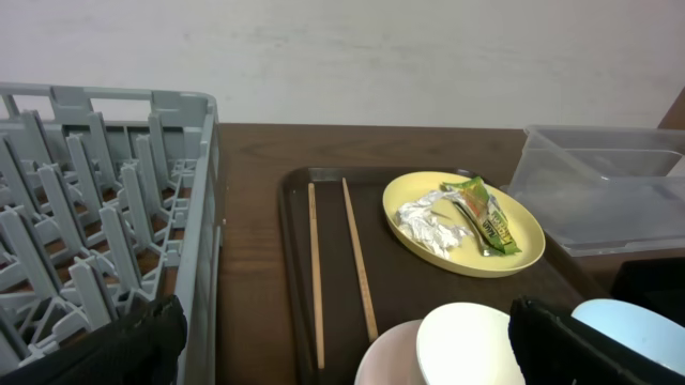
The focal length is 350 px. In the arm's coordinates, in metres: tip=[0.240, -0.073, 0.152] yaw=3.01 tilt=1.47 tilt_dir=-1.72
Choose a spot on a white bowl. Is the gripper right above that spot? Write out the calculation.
White bowl: pixel (470, 342)
Going straight down, the gripper lands: below the image
Gap right in the image: about 0.081 m
Gap up in the image: about 0.055 m
Image right, in the arm's axes = (cos(yaw), sin(yaw)) = (cos(3.01), sin(3.01)) = (-0.991, 0.131)
Image up, in the arm's axes = (-sin(yaw), cos(yaw)) = (-0.131, -0.991)
Move = gap right * image right + gap up * image up = 0.081 * (-0.991, 0.131) + 0.055 * (-0.131, -0.991) = (-0.087, -0.044) m
Target = tip + move = (0.240, -0.073) + (-0.087, -0.044) = (0.153, -0.117) m
Length of the move = sqrt((-0.087)^2 + (-0.044)^2) = 0.097 m
Lined up (within 0.02 m)? 0.097 >= 0.02, so no
